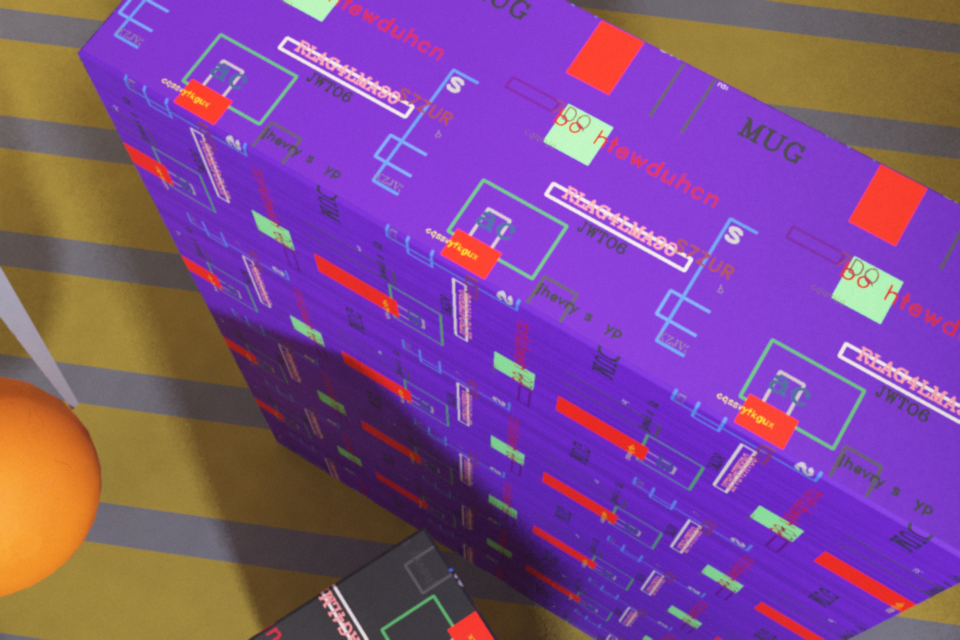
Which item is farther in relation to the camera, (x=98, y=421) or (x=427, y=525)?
(x=98, y=421)

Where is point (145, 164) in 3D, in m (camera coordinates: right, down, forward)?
(-0.075, -0.035, 0.292)

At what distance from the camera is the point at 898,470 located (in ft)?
0.733

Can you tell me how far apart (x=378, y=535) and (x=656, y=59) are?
0.288 m

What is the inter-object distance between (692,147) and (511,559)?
0.229 m

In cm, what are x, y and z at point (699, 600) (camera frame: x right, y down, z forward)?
(5.8, 7.4, 34.4)

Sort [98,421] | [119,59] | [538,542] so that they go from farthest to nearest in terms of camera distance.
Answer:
[98,421], [538,542], [119,59]

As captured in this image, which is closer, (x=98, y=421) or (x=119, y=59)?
(x=119, y=59)

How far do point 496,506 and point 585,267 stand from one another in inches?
6.43

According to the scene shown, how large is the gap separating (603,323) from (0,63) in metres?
0.430

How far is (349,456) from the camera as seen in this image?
0.451 meters

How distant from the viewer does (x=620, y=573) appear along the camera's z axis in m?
0.369

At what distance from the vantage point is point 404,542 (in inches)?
10.85

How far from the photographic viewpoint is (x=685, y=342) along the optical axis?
0.761ft

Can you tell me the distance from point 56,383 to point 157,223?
0.550ft

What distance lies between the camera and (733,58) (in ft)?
1.891

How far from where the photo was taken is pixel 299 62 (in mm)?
253

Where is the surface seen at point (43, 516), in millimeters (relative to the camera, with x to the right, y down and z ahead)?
(-125, 56, 372)

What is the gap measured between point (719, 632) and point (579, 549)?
0.148ft

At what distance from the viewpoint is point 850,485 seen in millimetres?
222

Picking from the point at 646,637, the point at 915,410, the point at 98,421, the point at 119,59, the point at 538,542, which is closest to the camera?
the point at 915,410

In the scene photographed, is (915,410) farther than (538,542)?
No

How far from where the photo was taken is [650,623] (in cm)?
40.3
